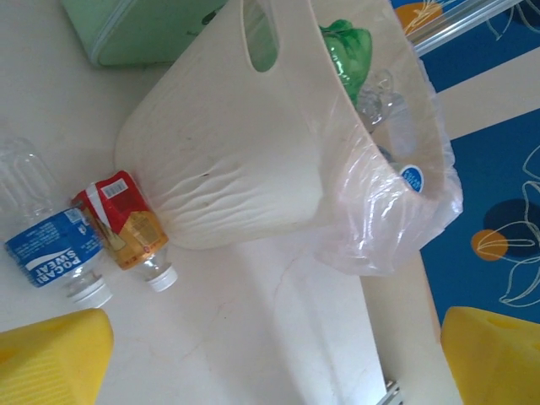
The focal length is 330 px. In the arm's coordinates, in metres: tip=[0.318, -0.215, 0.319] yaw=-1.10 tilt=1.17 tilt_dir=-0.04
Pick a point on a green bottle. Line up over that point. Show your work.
Green bottle: pixel (349, 45)
Where the gripper would land: (3, 358)
Error right in the image ≈ 0.062 m
Error up in the image ≈ 0.171 m
Image right, in the arm's axes = (cos(yaw), sin(yaw)) = (cos(-1.10), sin(-1.10)) = (0.454, -0.891)
Image up, in the arm's axes = (-sin(yaw), cos(yaw)) = (0.891, 0.454)
Move = error right × image right + error up × image up = 0.062 × (0.454, -0.891) + 0.171 × (0.891, 0.454) = (0.181, 0.022) m
New position = tip + move = (0.318, -0.215) + (0.181, 0.022) = (0.499, -0.193) m
Distance to move = √(0.181² + 0.022²) = 0.182 m
Lined up before moving (within 0.02 m)? 0.182 ≥ 0.02, so no
